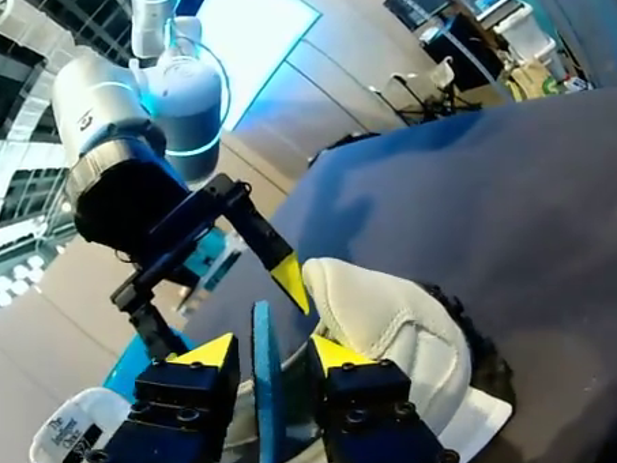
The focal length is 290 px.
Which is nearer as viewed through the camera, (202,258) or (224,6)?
(224,6)

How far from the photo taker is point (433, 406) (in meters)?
0.092

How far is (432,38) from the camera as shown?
174.1 centimetres

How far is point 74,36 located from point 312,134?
5.124 meters

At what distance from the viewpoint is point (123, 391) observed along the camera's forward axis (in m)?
0.340

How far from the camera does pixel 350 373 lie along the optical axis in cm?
8.2

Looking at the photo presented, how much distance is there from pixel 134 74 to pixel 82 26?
5805mm

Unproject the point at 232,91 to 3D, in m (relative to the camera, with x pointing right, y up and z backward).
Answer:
(-0.482, 0.920, -1.687)

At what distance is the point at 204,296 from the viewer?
6.914 ft

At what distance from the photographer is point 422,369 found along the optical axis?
0.318 ft

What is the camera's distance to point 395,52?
195.5cm

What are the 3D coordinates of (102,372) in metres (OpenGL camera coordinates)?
(-1.661, -1.203, -1.728)

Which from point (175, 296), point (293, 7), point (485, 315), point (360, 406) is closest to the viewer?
point (360, 406)

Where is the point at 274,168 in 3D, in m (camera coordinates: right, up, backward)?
(-0.262, 0.496, -2.207)

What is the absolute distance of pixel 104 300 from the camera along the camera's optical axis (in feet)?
6.481

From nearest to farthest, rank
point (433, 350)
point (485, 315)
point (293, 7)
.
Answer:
point (433, 350) → point (485, 315) → point (293, 7)

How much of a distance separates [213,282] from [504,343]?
1974 millimetres

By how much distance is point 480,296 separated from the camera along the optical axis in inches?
6.63

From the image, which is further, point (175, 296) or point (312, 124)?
point (175, 296)

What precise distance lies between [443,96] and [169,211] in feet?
7.403

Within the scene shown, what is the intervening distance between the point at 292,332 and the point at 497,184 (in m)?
0.280

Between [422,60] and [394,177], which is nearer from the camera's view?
[394,177]
